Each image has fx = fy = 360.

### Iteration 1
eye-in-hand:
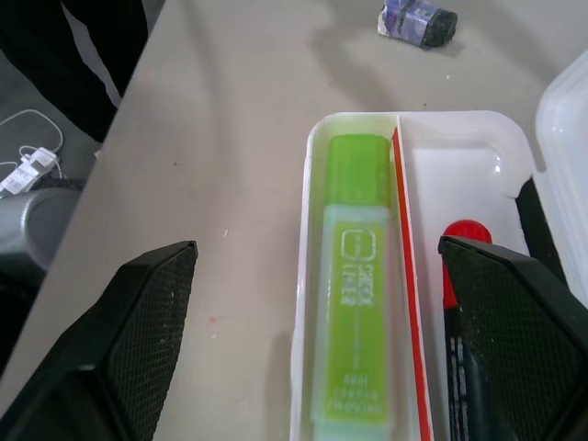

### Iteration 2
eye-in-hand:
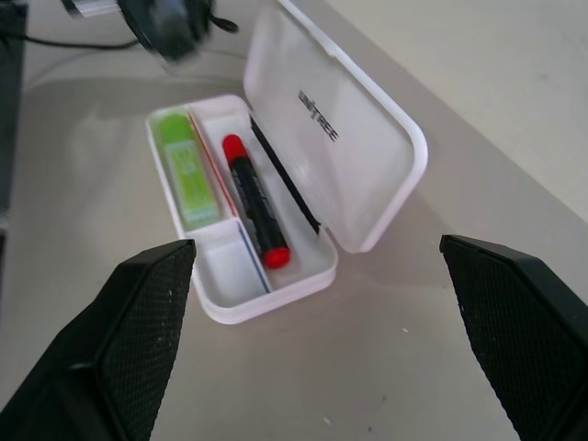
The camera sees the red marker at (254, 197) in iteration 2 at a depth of 24.5 cm.
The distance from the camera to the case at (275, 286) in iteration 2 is 22.3 cm.
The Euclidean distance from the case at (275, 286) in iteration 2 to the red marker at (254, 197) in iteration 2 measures 6.2 cm.
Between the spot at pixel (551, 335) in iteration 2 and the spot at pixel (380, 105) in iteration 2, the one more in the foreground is the spot at pixel (551, 335) in iteration 2.
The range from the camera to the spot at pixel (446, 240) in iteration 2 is 10.1 cm.
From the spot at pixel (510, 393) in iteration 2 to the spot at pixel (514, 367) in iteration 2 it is 0.5 cm.
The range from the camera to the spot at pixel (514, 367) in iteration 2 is 7.0 cm.
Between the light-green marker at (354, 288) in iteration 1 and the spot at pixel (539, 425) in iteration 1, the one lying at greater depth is the light-green marker at (354, 288) in iteration 1.
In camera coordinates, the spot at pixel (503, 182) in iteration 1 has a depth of 15.4 cm.
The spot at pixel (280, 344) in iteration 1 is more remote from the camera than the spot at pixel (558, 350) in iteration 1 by 7.4 cm.
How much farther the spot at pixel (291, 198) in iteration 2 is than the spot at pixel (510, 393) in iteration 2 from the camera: 19.6 cm.
